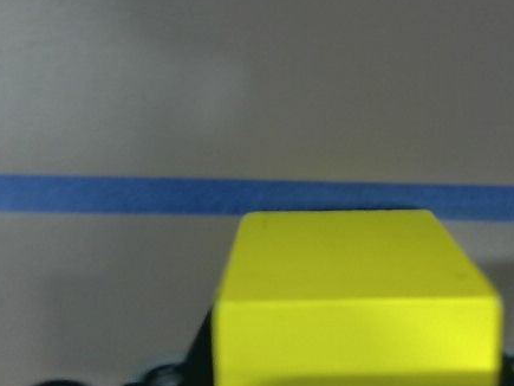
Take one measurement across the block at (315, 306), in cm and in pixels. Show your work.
Real span: about 5.6 cm
Edges: (214, 306), (502, 306)
Span in the image = 502 - 214 = 288 px
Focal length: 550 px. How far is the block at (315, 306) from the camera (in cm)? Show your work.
Distance = focal length * real span / span in the image = 550 * 5.6 / 288 = 10.7 cm
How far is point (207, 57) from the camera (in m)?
0.149
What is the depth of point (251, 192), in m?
0.157
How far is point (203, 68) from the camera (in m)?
0.149
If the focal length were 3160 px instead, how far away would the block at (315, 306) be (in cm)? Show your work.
Distance = focal length * real span / span in the image = 3160 * 5.6 / 288 = 61.4 cm
